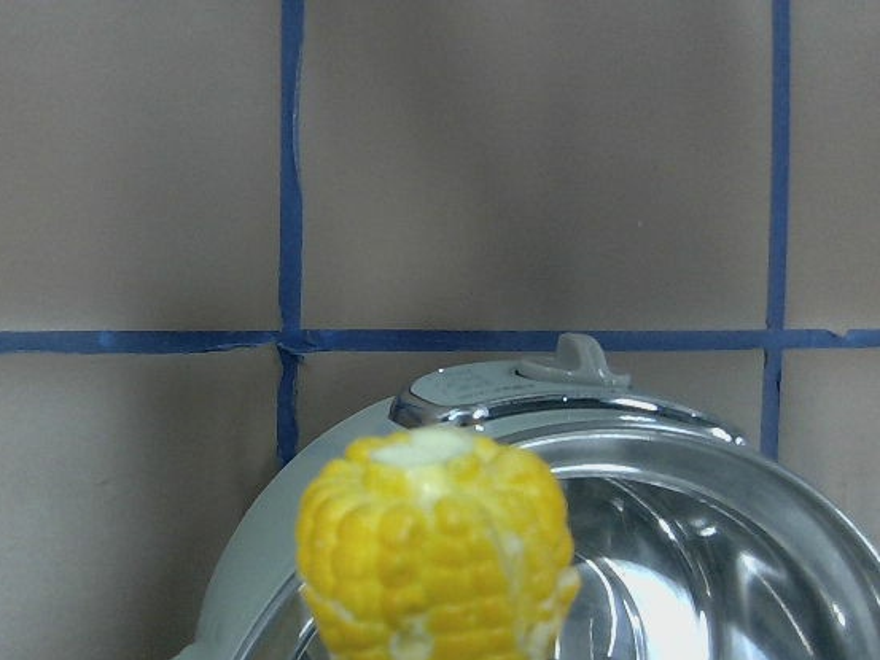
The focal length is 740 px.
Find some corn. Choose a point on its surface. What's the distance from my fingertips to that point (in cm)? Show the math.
Where the fingertips would meet: at (432, 649), depth ≈ 16.0 cm
Corn: at (436, 571), depth ≈ 11.0 cm
Ahead = object depth − fingertip depth = 11.0 − 16.0 = -5.0 cm
Right of the fingertips ≈ -0.3 cm
Down from the fingertips ≈ -2.9 cm
Straight-line distance = √(ahead² + right² + down²) = √((-5.0)² + (-0.3)² + (-2.9)²) = 5.8 cm
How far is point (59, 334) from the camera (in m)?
0.313
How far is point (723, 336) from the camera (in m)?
0.364
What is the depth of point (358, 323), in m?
0.334
